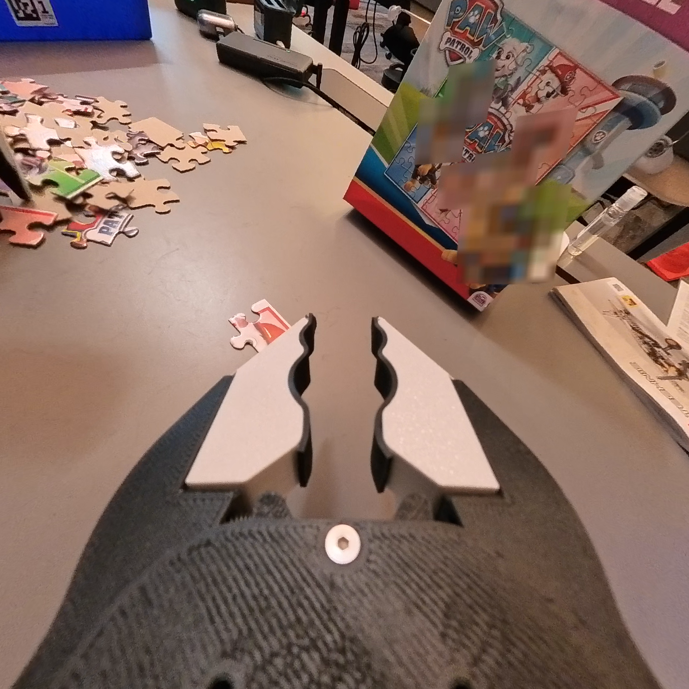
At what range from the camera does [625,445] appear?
241 millimetres

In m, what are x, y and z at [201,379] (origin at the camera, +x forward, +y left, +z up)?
(0.183, 0.090, -0.022)

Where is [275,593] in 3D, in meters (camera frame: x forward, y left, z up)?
(0.044, 0.011, -0.038)

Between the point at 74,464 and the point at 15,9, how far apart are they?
1.618ft

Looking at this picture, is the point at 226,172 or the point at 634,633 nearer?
the point at 634,633

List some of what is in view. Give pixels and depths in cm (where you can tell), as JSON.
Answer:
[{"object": "box", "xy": [484, 149]}, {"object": "booklet", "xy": [633, 357], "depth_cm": 29.7}]

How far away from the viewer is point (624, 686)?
0.124 feet

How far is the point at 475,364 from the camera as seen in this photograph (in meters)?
0.248

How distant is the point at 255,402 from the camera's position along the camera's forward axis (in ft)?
0.274

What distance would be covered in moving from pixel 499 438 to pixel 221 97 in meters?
0.497

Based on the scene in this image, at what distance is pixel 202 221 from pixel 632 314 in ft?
1.561

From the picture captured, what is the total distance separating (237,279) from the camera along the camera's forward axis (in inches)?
9.07

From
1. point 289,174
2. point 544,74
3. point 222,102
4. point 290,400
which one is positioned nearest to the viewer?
point 290,400

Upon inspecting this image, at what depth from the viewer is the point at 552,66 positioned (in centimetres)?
19.2

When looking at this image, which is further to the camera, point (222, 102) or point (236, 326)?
point (222, 102)

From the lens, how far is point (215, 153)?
309 mm

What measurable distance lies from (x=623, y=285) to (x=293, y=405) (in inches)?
18.76

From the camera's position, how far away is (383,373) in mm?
106
